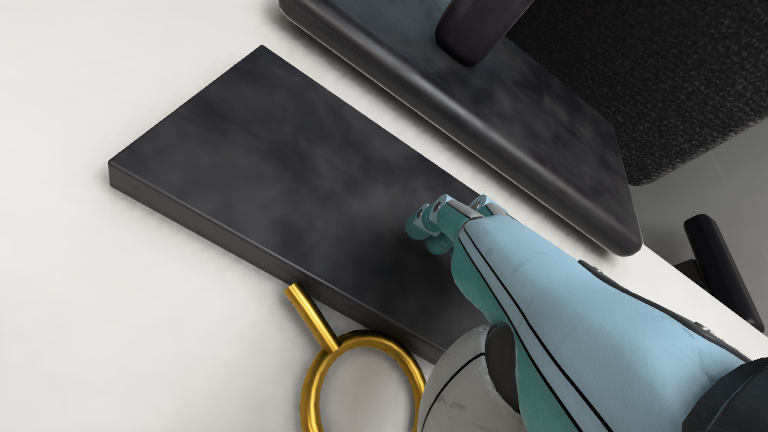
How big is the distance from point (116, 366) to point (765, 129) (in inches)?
59.77

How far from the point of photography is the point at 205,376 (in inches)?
6.68

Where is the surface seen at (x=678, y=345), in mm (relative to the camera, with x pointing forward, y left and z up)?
(67, -54, -24)

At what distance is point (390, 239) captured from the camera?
0.239 metres

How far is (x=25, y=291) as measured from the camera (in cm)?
15.3

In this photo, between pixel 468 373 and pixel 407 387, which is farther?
pixel 407 387

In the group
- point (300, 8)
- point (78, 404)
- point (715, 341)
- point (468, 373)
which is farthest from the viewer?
point (300, 8)

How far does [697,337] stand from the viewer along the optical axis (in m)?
0.069

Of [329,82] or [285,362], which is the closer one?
[285,362]

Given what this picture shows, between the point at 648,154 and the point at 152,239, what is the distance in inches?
45.25

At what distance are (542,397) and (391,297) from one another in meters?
0.146

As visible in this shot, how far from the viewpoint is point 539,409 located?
0.241 ft

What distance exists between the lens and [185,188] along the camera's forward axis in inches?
7.39

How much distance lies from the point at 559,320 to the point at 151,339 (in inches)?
6.74

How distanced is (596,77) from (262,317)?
38.39 inches

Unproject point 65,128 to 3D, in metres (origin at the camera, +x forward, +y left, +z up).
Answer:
(0.195, 0.169, 0.046)

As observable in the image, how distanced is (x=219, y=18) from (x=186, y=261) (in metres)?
0.215

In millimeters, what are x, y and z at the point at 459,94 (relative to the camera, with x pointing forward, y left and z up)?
(342, -70, 113)

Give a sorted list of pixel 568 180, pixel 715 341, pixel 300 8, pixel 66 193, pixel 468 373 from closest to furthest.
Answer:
pixel 715 341, pixel 468 373, pixel 66 193, pixel 300 8, pixel 568 180

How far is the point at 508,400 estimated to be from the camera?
0.088 metres

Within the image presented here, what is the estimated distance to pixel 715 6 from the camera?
732 mm

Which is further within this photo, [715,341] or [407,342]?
[407,342]

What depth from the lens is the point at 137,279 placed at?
176 mm
